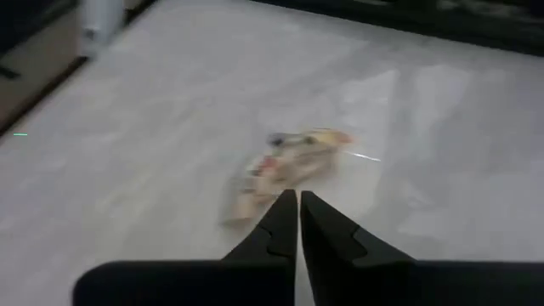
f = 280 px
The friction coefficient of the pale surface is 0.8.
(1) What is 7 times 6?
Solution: It's 42.
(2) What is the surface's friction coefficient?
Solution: The surface's friction coefficient is 0.8.
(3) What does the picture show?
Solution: A blurry view over a pale, shiny surface shows a black gripper near a crumpled-looking beige item with red, yellow and dark patches.
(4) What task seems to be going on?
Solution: The gripper seems to be approaching the small item on the surface, perhaps to pick it up.
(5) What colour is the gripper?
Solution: The gripper is black.
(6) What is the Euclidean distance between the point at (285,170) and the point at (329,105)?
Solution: 0.061 metres
